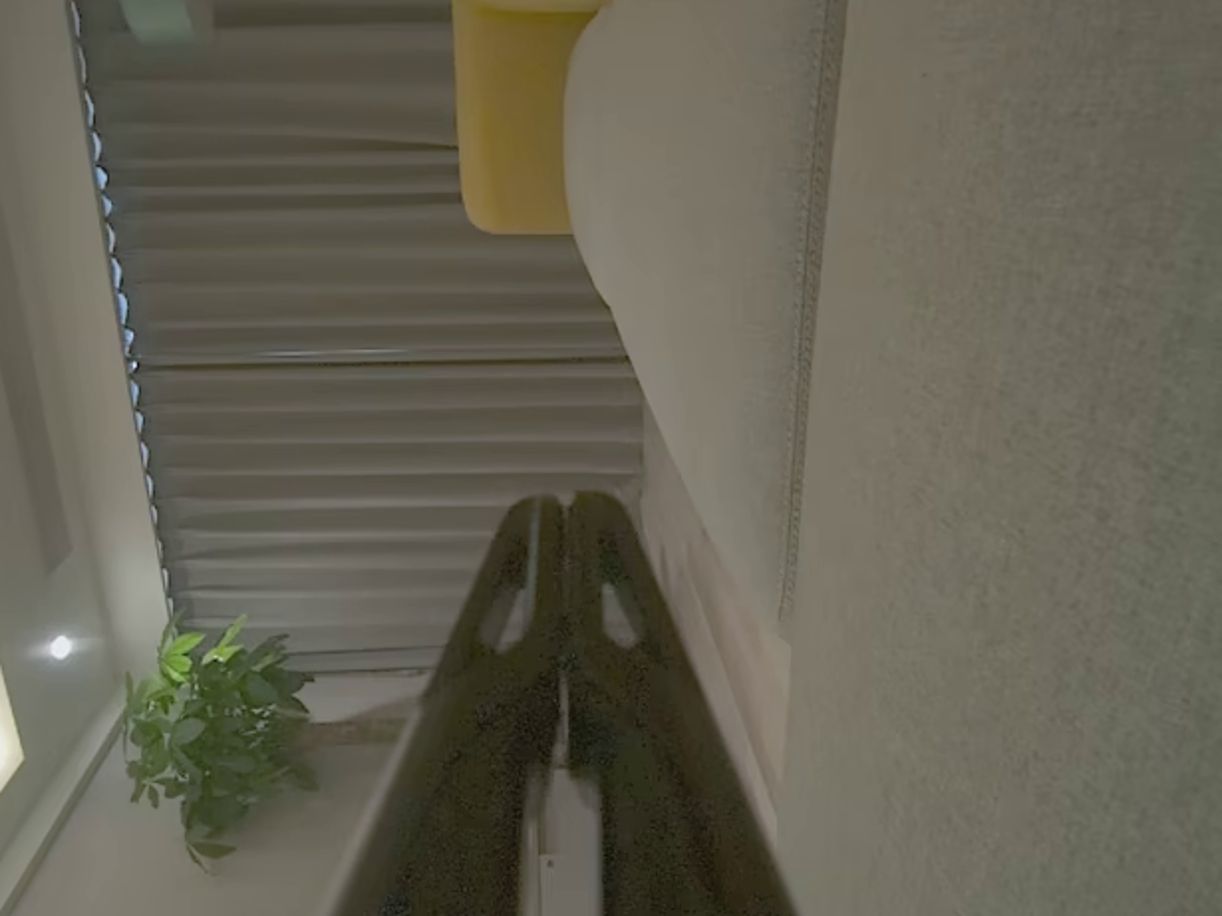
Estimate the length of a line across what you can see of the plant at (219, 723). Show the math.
Real size ≈ 69.8 cm
Edges: (134, 789), (290, 670)
Size in pixels = sqrt((290 - 134)^2 + (789 - 670)^2) = 196 px
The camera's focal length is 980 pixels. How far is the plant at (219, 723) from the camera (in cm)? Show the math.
Depth = focal length * real size / size in pixels = 980 * 69.8 / 196 = 349.0 cm
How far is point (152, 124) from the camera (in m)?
3.520
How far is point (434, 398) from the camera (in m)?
3.907
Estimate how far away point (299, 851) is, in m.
3.320
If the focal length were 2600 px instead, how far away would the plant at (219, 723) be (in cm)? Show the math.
Depth = focal length * real size / size in pixels = 2600 * 69.8 / 196 = 925.9 cm
